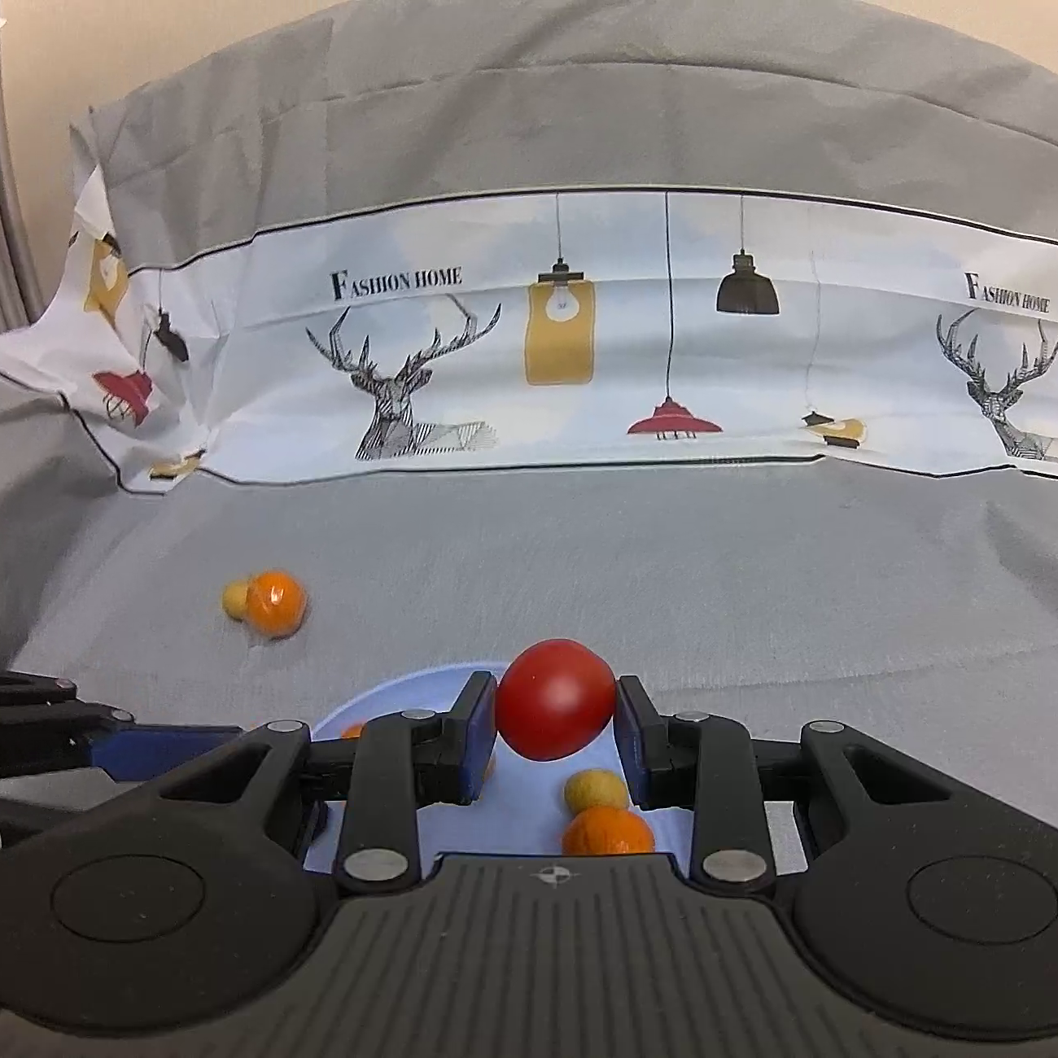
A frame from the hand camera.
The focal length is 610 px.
Operator: With respect to the red tomato at x=555, y=699, where is the orange at x=601, y=832 in depth from the camera: closer or farther?
Robot: farther
Operator: is the red tomato at x=555, y=699 narrow enough for a gripper opening of 0.04 m?
Robot: yes
Operator: To end up at the plate at x=519, y=817, does the red tomato at x=555, y=699 have to move farther from the camera or closer to it?
Robot: farther
